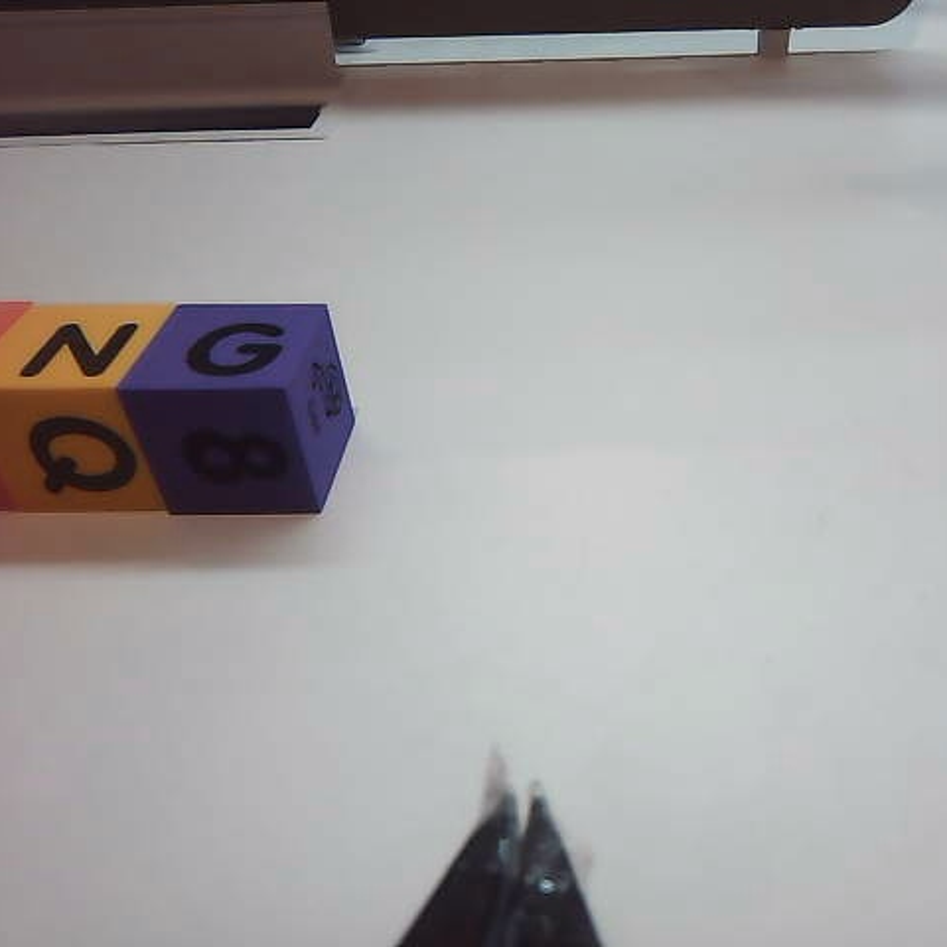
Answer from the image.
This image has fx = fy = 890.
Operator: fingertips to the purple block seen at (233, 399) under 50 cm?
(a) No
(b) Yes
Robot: b
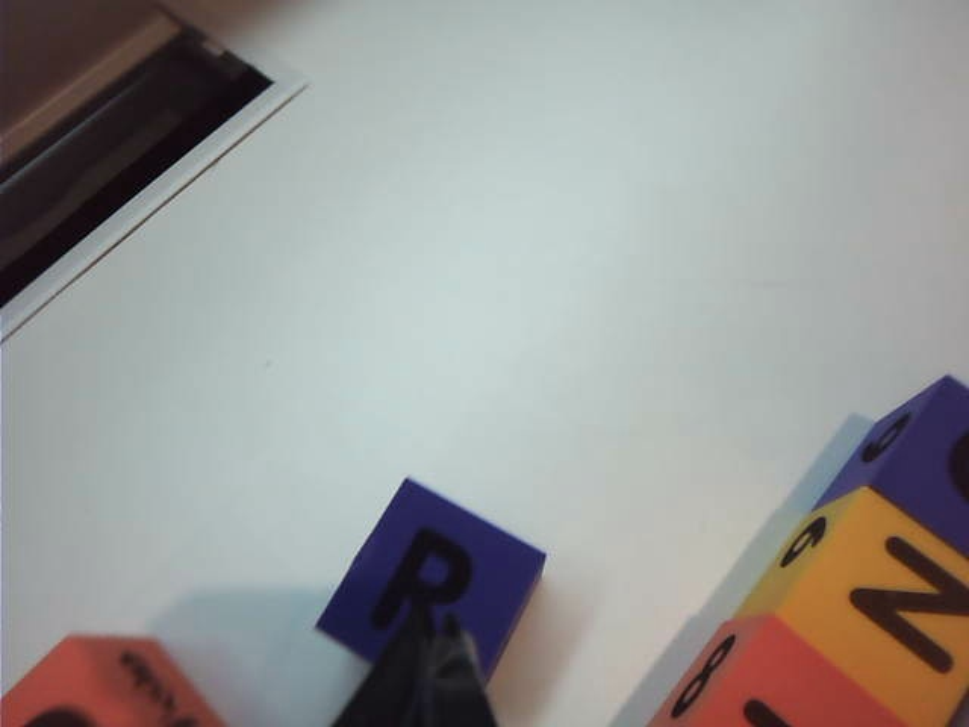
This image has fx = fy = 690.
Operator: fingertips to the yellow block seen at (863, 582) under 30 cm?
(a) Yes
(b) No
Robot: a
